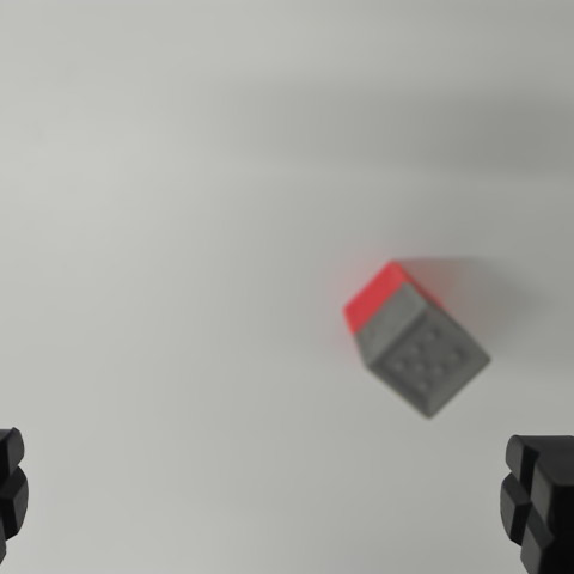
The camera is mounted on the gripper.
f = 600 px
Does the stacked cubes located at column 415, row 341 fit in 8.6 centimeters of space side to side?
yes

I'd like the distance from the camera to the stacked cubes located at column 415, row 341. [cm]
36.4 centimeters

